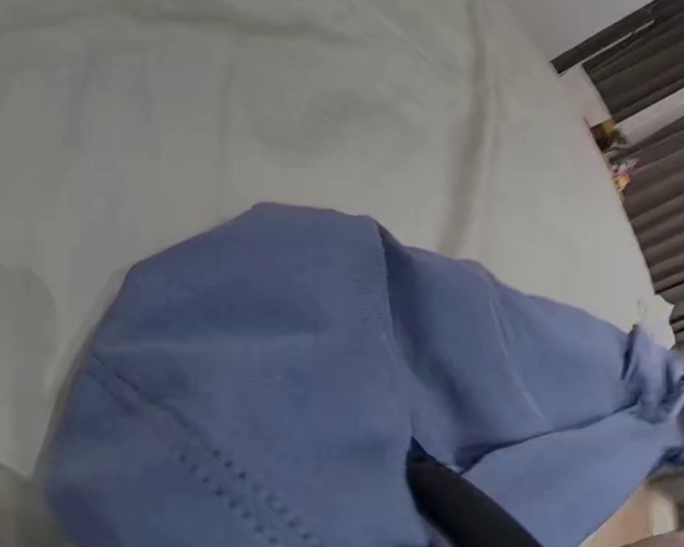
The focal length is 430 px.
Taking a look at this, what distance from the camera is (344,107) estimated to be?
23.4 centimetres

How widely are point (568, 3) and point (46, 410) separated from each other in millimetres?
2422

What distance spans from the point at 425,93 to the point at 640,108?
3.576 meters

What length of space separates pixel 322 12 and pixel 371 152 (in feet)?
0.362

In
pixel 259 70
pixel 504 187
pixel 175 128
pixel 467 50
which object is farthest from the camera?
pixel 467 50

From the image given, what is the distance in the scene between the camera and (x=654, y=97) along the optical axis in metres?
2.703

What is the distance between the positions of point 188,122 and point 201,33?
0.174 ft

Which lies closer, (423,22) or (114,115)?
(114,115)

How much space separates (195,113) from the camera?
154 millimetres

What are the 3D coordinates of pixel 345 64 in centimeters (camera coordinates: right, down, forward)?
(0.1, -13.1, 25.2)

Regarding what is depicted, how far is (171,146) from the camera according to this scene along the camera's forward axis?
14.2cm

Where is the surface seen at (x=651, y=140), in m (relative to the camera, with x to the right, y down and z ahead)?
(2.462, -1.030, 2.756)

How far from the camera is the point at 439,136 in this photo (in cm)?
33.0

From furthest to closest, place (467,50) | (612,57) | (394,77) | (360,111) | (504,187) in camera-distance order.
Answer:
1. (612,57)
2. (467,50)
3. (504,187)
4. (394,77)
5. (360,111)

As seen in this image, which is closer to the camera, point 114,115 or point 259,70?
point 114,115

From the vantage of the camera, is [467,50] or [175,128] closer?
[175,128]

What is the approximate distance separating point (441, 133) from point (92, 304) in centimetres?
30.1

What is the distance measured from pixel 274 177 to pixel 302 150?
2.6 cm

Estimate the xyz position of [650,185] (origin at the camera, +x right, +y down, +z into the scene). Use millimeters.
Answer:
(2373, -648, 2729)

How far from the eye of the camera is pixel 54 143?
0.109m

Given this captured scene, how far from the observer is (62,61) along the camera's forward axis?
0.378 feet

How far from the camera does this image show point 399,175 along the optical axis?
257 millimetres

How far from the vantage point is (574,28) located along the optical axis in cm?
182.5
